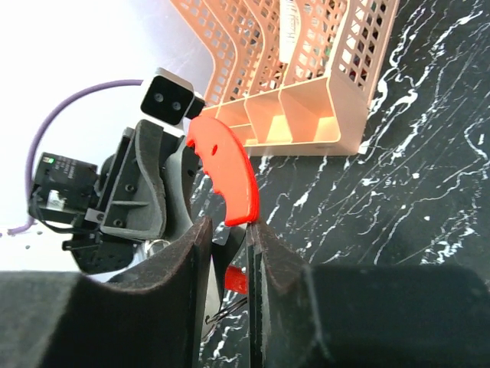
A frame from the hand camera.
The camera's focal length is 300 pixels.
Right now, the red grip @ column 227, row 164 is thirty-three millimetres from the gripper tips.
